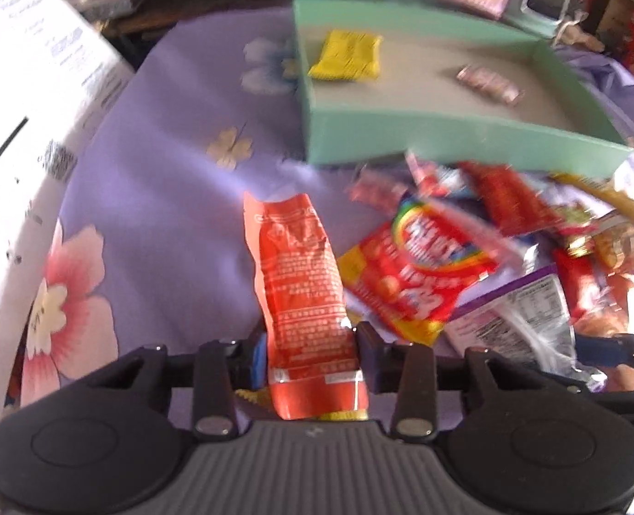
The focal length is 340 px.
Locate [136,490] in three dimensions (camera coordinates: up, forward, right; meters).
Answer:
(-0.038, 0.040, -0.029)

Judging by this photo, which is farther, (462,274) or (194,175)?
(194,175)

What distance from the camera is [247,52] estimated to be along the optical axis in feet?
1.103

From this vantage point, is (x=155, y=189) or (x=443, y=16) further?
(x=443, y=16)

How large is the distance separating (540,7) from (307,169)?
2.150ft

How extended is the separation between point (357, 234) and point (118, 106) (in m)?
0.284

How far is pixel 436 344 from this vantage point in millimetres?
203

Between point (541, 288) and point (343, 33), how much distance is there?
13.20 inches

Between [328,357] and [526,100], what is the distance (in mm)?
416

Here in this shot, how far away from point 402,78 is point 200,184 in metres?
0.246

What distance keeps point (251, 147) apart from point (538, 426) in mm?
265

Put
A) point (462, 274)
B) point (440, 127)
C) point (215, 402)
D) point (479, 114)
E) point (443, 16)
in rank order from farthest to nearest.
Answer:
point (443, 16) > point (479, 114) > point (440, 127) > point (462, 274) > point (215, 402)

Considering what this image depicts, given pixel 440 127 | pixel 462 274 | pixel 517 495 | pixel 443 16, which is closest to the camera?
pixel 517 495

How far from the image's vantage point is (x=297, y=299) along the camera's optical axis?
0.498 feet

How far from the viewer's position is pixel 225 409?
6.7 cm

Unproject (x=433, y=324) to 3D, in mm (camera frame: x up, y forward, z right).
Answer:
(-41, 199, 71)

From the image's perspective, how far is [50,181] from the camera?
0.926 feet

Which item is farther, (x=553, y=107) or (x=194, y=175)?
(x=553, y=107)

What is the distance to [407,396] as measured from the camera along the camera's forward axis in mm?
73

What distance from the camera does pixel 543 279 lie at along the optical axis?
19.9 centimetres

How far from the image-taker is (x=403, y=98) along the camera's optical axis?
31.3cm

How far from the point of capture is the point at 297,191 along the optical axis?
0.820 feet

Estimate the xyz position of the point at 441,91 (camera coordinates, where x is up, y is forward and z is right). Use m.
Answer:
(0.182, 0.327, 0.138)
